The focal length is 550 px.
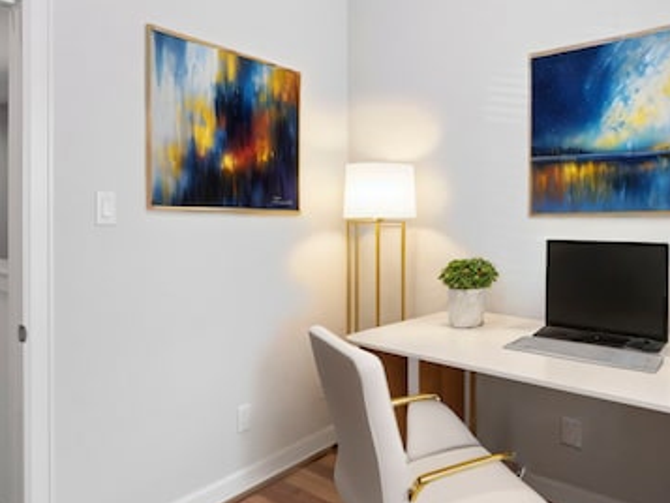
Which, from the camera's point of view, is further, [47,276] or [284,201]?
[284,201]

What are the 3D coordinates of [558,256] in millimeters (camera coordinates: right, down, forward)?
(852, 14, 2194)

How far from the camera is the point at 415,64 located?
273 cm

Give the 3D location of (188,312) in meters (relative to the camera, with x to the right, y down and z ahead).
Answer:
(-0.60, 0.24, 2.20)

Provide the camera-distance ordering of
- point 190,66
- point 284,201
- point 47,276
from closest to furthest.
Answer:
point 47,276 → point 190,66 → point 284,201

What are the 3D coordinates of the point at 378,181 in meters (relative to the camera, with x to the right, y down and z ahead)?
(0.19, -0.32, 2.53)

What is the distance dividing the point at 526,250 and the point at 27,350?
198 cm

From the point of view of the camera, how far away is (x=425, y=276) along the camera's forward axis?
278cm

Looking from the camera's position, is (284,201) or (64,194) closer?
(64,194)

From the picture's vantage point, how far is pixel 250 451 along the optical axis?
251 centimetres

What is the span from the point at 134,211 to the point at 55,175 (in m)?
0.32

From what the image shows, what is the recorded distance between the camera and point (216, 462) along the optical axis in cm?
235

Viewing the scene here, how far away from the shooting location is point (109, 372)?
192cm

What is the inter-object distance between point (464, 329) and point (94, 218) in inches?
57.7

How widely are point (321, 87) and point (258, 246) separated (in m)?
0.94

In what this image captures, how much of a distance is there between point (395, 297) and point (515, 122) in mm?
1027

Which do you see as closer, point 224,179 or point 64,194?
point 64,194

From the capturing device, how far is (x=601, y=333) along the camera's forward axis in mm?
2093

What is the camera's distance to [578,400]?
2366mm

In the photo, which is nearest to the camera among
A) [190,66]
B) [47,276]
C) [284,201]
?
[47,276]

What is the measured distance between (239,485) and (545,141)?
198cm

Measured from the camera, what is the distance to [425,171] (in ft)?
8.95

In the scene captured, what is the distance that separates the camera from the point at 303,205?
2.74 meters
